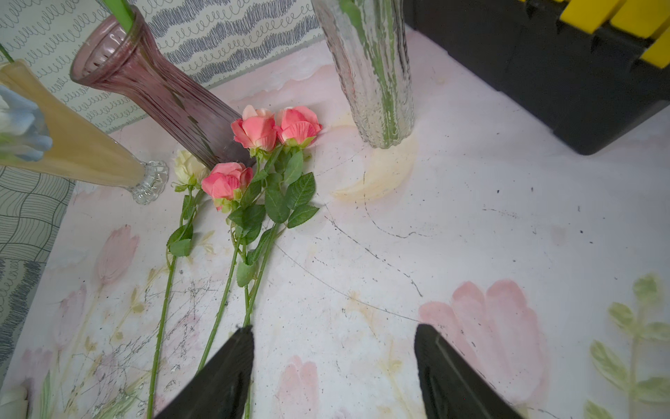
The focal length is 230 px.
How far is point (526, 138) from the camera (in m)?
0.273
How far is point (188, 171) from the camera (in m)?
0.390
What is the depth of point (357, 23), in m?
0.186
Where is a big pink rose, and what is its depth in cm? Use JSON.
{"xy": [298, 127], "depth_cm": 35.1}
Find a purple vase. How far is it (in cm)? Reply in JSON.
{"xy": [119, 63], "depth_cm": 23.0}
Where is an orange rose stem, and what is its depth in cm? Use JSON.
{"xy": [236, 245], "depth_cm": 34.4}
